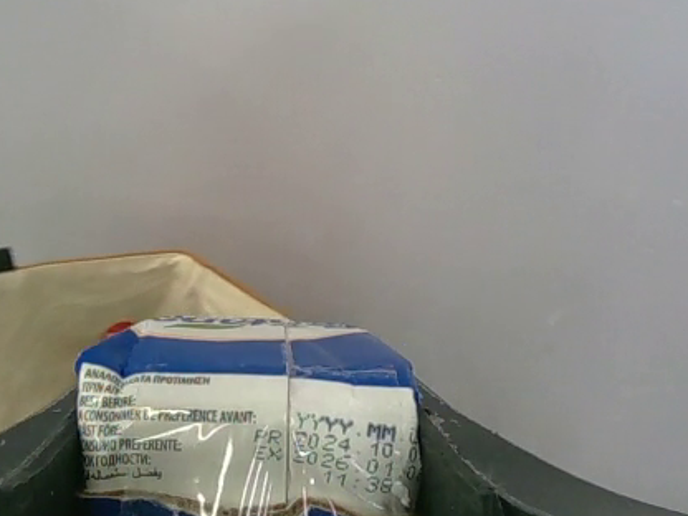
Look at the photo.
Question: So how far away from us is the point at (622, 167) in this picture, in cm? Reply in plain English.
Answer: The camera is 37.8 cm from the point at (622, 167).

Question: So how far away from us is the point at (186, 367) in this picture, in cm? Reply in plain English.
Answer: The camera is 10.1 cm from the point at (186, 367).

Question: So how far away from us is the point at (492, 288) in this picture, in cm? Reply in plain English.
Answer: The camera is 46.4 cm from the point at (492, 288).

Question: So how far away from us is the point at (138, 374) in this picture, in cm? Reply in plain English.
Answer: The camera is 9.9 cm from the point at (138, 374).

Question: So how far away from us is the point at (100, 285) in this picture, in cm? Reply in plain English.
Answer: The camera is 36.7 cm from the point at (100, 285).

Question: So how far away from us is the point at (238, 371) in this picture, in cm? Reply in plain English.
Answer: The camera is 10.1 cm from the point at (238, 371).

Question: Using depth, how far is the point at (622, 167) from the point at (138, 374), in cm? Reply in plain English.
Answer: Straight line: 34.2 cm.

